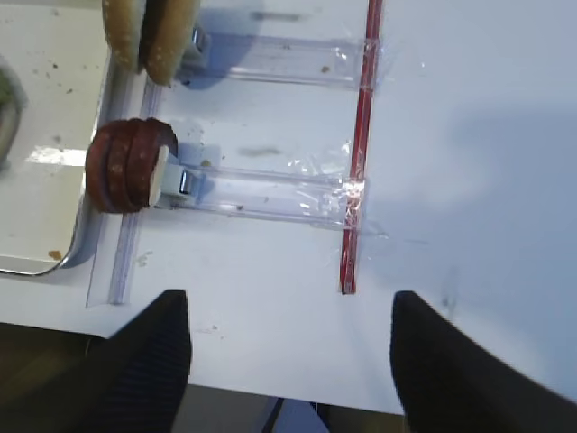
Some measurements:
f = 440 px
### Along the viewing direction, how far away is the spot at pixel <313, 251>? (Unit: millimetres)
Approx. 319 millimetres

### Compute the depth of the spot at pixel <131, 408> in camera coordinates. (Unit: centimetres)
Approx. 8.2 centimetres

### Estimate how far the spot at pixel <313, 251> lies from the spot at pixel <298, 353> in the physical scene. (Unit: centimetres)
Approx. 7.2 centimetres

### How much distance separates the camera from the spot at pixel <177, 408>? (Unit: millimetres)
Approx. 109 millimetres

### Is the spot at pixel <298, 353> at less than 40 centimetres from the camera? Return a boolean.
True

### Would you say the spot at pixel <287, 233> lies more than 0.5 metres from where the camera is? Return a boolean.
False

